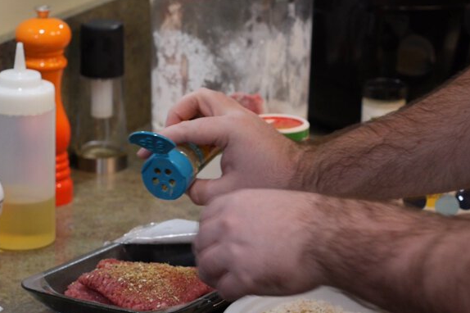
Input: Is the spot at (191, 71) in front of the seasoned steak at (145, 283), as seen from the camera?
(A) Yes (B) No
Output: (B) No
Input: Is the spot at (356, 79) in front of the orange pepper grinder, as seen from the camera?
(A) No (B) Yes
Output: (A) No
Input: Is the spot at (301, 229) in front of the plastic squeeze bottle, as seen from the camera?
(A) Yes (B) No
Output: (A) Yes
